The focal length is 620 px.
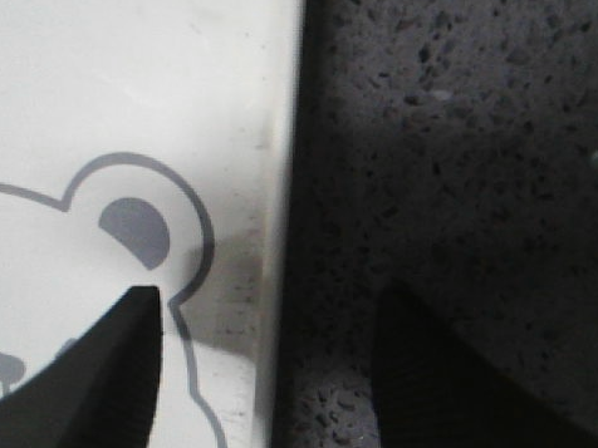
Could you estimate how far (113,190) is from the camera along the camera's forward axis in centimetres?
12.9

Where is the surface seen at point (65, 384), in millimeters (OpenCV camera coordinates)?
(-30, 21, 82)

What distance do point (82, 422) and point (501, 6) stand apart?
0.289 feet

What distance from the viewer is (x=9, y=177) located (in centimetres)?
13.5

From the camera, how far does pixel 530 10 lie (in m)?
0.102

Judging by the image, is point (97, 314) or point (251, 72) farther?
point (97, 314)

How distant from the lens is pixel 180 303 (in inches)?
5.23

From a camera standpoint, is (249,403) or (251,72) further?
(249,403)

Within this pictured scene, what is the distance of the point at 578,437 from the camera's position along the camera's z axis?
0.076 metres

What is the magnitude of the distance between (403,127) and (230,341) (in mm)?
57

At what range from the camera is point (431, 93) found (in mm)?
111

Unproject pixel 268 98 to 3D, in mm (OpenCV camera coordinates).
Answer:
(-6, -23, 114)

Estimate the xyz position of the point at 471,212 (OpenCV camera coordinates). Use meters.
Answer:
(0.032, -0.002, 0.117)

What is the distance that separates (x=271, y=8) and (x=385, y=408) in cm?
7.4

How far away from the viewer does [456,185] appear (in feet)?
0.379

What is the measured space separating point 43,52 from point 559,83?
0.097 metres

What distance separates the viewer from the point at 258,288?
0.128 metres

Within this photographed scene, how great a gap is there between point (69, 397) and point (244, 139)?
0.057 m

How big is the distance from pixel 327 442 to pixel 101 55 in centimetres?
9.4

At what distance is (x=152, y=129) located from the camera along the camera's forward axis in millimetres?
122
